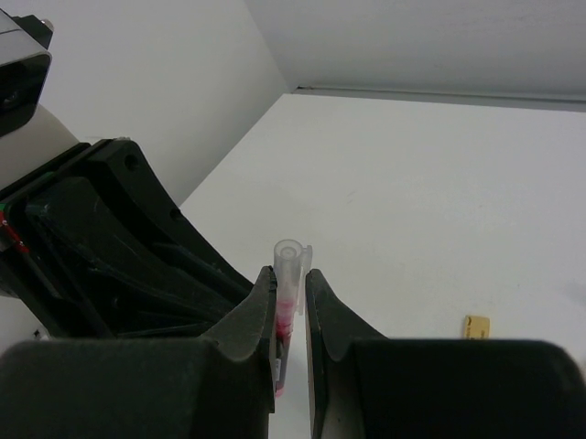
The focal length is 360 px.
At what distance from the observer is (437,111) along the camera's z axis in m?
0.58

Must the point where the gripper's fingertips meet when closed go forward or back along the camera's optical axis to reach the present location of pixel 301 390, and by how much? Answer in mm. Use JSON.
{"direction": "forward", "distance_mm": 247}

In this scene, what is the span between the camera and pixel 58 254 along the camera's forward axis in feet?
0.45

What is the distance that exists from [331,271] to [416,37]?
43.7 centimetres

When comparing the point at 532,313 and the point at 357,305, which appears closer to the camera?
the point at 532,313

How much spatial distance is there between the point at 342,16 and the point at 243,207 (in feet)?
1.35

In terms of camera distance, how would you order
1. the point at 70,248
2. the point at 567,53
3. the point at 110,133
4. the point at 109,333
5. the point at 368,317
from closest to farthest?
the point at 70,248
the point at 109,333
the point at 368,317
the point at 567,53
the point at 110,133

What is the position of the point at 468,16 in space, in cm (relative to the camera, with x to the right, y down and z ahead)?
(25.7, -30.9, 53.6)

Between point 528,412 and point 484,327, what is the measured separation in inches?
14.39

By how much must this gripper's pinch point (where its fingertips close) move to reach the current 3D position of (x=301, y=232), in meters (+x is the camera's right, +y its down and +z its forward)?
(0.008, -0.007, 0.395)

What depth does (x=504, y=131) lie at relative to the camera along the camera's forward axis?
19.56 inches

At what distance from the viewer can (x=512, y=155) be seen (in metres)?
0.47

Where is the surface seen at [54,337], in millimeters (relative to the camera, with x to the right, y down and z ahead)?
(-111, 53, 163)

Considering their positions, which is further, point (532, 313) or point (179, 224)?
point (532, 313)

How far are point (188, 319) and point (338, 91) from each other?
0.72 meters

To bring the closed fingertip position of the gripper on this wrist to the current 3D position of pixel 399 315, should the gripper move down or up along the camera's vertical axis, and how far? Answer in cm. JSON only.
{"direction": "down", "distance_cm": 8.1}

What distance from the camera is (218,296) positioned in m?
0.17

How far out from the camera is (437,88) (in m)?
0.66

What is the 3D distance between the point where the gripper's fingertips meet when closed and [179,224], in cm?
6.6

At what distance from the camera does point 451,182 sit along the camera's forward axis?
1.581 ft

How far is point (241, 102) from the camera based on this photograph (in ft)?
2.89

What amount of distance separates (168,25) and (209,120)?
0.675ft

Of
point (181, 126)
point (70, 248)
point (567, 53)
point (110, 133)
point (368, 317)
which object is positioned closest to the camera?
point (70, 248)

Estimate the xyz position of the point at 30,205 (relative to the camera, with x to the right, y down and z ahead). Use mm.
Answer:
(-97, -6, 130)

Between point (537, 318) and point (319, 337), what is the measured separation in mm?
351

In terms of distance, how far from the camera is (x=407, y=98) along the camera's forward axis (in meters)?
0.66

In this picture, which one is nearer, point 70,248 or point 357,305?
point 70,248
